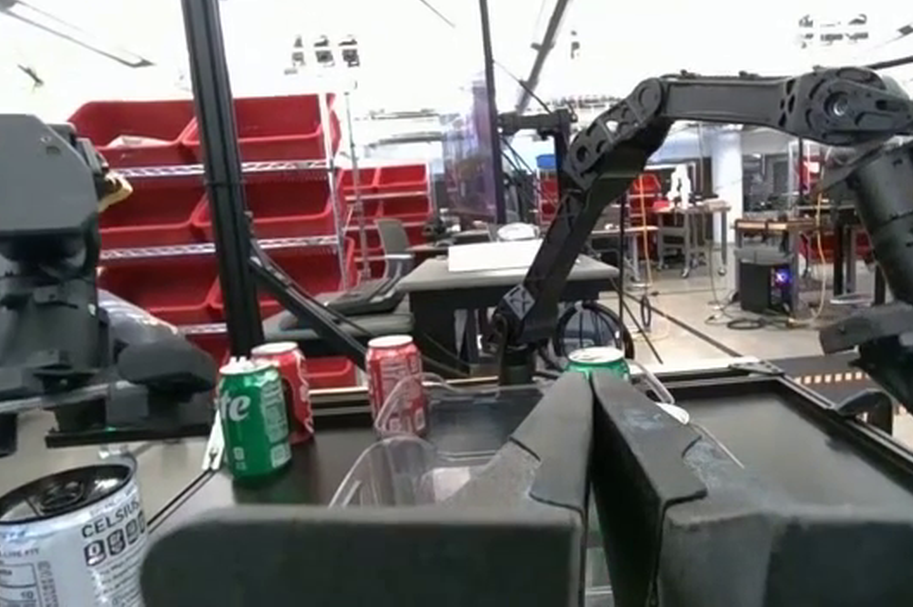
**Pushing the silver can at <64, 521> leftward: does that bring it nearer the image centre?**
No.

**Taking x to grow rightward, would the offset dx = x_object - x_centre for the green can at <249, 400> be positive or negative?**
Negative.

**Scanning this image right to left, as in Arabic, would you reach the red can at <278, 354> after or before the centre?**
After.

